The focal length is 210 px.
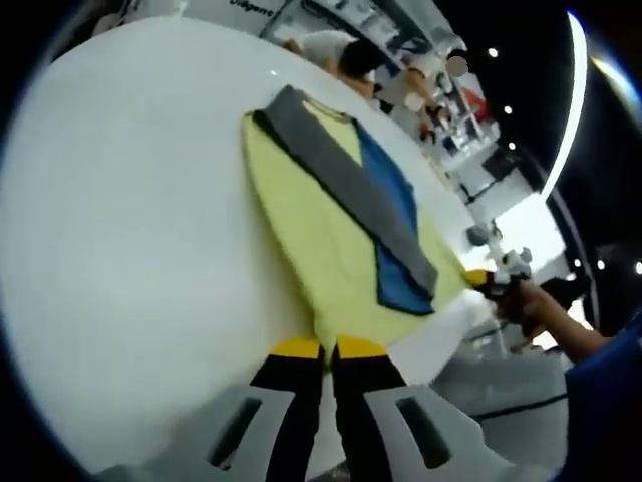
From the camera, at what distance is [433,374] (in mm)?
187

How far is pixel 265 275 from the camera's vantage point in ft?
0.43

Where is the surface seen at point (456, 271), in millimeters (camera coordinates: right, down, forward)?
(252, 57, 356)

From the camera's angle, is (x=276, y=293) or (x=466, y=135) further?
(x=466, y=135)

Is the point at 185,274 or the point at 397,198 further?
the point at 397,198

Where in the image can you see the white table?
[131,251]

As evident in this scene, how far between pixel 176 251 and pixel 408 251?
0.24 metres

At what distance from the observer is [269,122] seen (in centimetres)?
20.7

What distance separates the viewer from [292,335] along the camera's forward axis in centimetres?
12.2

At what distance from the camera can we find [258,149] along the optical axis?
17.9 cm

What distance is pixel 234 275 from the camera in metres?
0.12

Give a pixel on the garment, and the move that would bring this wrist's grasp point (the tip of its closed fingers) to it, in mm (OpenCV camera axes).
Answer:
(346, 236), offset (22, -56, 85)

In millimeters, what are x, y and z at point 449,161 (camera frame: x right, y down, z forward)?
(2682, -1756, 3841)

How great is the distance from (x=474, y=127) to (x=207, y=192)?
447.0 centimetres

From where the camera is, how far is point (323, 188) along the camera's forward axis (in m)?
0.22

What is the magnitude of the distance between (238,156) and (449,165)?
5.02 meters

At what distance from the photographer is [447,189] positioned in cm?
116.8

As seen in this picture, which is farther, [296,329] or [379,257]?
[379,257]

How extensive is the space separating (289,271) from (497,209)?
572.2 centimetres
